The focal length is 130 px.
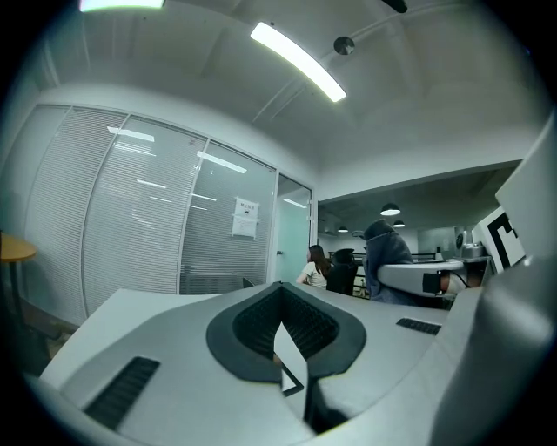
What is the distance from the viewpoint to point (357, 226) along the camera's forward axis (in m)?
4.631

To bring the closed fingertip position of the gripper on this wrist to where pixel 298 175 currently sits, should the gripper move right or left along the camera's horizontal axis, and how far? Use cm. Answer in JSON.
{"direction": "right", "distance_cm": 36.1}

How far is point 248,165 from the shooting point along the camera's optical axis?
5.731 feet

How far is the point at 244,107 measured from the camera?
5.763 feet

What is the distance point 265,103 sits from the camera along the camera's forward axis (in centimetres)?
192.0

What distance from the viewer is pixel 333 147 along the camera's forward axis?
2.616 m

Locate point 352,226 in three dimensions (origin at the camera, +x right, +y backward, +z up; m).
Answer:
(2.870, -4.764, -0.196)

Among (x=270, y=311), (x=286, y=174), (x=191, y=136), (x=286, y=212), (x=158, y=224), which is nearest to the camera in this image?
(x=270, y=311)

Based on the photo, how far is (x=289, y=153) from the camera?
2.325 m

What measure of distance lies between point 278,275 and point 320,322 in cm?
311.0

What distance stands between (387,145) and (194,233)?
3172 millimetres

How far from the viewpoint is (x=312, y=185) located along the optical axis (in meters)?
2.702

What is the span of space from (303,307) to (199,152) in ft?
5.944

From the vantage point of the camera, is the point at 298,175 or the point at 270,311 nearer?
the point at 270,311

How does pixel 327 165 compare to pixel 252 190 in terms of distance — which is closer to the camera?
pixel 252 190

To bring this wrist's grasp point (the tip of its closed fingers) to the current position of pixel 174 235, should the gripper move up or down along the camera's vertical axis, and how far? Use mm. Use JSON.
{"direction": "down", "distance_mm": 94}

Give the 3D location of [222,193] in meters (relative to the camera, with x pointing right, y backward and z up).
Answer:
(-0.673, -1.486, 0.326)

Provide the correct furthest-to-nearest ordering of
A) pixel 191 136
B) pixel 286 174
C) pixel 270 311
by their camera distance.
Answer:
pixel 286 174 > pixel 191 136 > pixel 270 311

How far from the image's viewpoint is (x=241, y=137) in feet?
5.630

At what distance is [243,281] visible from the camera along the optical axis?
1.185m

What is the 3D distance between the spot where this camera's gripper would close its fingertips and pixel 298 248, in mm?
2632

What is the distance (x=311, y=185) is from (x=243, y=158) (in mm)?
1513

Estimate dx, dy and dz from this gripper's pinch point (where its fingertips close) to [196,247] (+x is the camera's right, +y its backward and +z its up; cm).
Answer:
(-88.0, -113.7, -23.1)

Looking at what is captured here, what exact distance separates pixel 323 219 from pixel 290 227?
321.4 cm

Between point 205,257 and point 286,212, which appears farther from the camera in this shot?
point 286,212

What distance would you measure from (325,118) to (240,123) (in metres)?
1.721

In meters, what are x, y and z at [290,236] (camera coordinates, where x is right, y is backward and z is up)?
(0.237, -2.673, -0.317)
